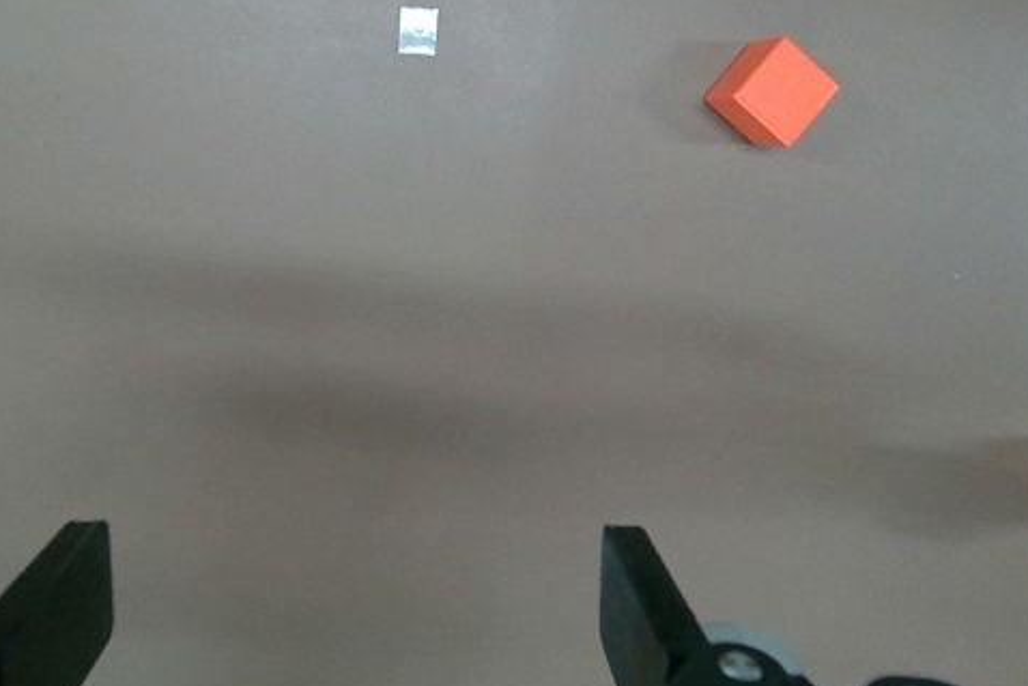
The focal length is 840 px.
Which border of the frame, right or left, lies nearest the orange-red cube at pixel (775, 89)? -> right
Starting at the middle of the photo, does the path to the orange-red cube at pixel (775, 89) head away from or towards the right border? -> towards
